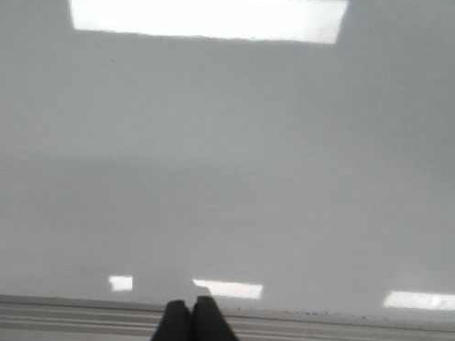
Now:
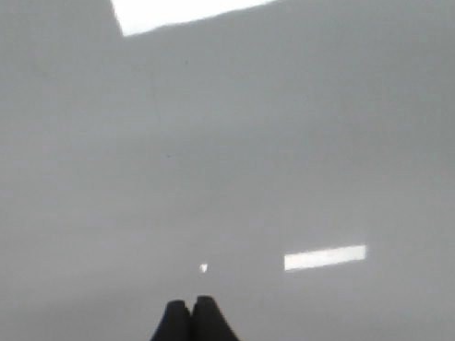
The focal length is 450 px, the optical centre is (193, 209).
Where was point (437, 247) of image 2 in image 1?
[352, 221]
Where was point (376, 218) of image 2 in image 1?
[302, 181]
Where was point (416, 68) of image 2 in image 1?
[366, 48]
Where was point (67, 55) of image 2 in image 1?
out of view
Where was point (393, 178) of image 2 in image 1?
[326, 146]
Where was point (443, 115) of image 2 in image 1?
[381, 98]
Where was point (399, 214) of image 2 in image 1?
[324, 182]
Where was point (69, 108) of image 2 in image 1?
out of view
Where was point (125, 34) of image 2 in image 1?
out of view
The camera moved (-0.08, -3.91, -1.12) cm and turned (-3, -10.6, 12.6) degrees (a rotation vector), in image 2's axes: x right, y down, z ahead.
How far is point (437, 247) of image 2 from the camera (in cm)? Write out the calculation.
Match in image 1: (352, 221)
Lens distortion: small
Without the rotation = (352, 221) rotated by (3, 10.6, -12.6) degrees = (449, 150)
Shift in y = 150 - 247 = -97 px
Pixels from centre = 150 - 209 = -59 px
Depth = (focal length * move down - pixels from centre * move ahead) / shift = (450 * (-3.91) - (-59) * (-1.12)) / (-97) = (-1759.5 - 66.08) / (-97) = -1825.58 / (-97) = 18.8 cm
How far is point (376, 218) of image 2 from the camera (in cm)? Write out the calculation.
Match in image 1: (302, 181)
Lens distortion: small
Without the rotation = (302, 181) rotated by (3, 10.6, -12.6) degrees = (383, 120)
Shift in y = 120 - 218 = -98 px
Pixels from centre = 120 - 209 = -89 px
Depth = (focal length * move down - pixels from centre * move ahead) / shift = (450 * (-3.91) - (-89) * (-1.12)) / (-98) = (-1759.5 - 99.68) / (-98) = -1859.18 / (-98) = 19.0 cm
